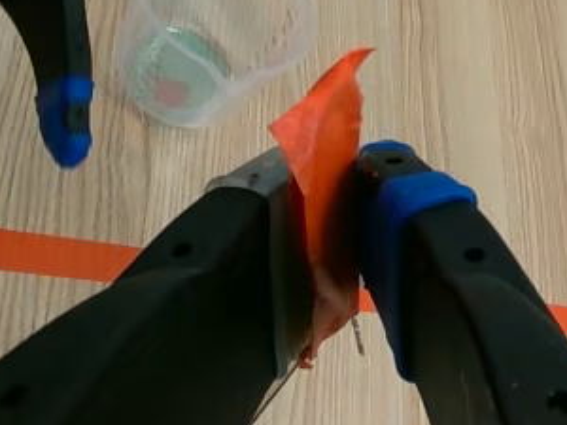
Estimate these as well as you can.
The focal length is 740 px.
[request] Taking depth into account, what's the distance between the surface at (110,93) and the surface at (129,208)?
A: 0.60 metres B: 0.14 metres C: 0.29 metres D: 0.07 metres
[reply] D
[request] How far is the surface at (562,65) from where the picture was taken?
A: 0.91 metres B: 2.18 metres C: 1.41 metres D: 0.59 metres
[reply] D
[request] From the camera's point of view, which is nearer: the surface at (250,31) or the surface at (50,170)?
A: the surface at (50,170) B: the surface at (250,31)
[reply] A
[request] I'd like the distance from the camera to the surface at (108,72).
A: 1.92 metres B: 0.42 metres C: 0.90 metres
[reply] B
